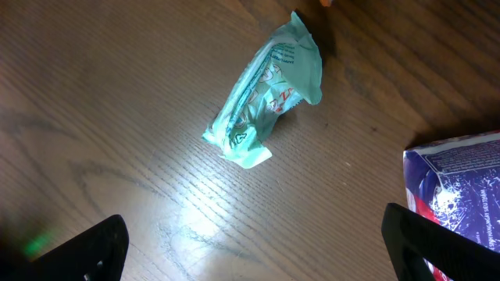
From the fingertips, how far forward (along the gripper axis) is the teal packet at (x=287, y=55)?
a: 2.0 in
b: 1.1 in
c: 7.4 in
d: 3.9 in
d: 3.9 in
What's the approach-axis offset to the package at (x=451, y=166) from the fingertips?
a: 2.7 in
b: 1.3 in
a: 2.7 in
alignment move for the teal packet?
a: right 1.0 in; up 2.1 in
b: left 1.0 in; up 2.1 in
c: right 1.0 in; down 2.1 in
d: left 1.0 in; down 2.1 in
a: right 1.0 in; up 2.1 in
Before grasping the package at (x=451, y=166), does the gripper need to go left?
a: Yes
b: No
b: No
